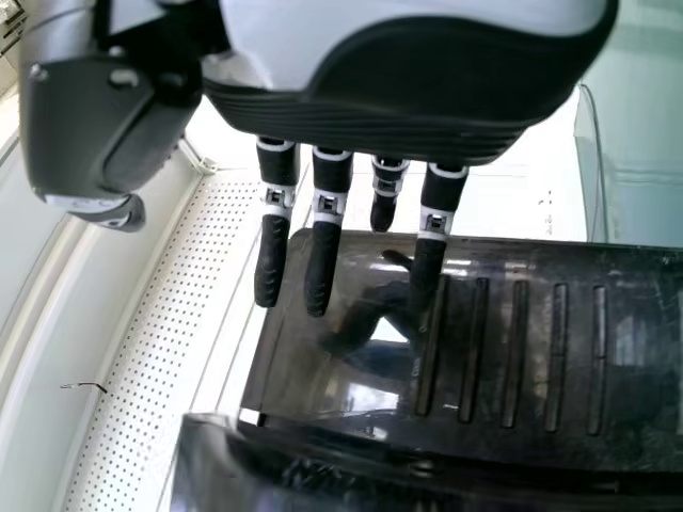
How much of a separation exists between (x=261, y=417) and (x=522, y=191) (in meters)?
0.681

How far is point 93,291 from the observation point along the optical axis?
0.747 m

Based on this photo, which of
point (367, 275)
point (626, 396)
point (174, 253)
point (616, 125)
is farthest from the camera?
point (174, 253)

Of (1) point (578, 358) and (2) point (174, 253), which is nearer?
(1) point (578, 358)

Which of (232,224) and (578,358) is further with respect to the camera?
(232,224)

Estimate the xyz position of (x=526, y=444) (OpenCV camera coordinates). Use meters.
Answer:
(0.066, 0.084, 0.129)

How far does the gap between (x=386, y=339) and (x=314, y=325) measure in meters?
0.037

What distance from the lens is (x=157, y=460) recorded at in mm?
624

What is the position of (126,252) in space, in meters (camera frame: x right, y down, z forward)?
(-0.555, 0.053, 0.845)

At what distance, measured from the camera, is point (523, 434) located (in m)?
0.132

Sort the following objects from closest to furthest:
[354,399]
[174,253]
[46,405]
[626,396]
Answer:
1. [626,396]
2. [354,399]
3. [46,405]
4. [174,253]

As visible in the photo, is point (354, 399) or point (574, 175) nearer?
point (354, 399)

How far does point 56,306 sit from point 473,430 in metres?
0.832

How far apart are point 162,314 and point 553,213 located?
2.811 feet

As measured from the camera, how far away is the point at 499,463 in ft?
0.425

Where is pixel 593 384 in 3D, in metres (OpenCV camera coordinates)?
(0.095, 0.062, 0.131)

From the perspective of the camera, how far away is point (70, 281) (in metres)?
0.679

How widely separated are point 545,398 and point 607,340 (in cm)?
3.6

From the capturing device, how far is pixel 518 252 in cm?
17.2

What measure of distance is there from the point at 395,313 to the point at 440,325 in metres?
0.022

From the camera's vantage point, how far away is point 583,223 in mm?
602

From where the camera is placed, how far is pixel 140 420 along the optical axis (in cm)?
68.3

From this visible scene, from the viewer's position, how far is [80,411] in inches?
27.13
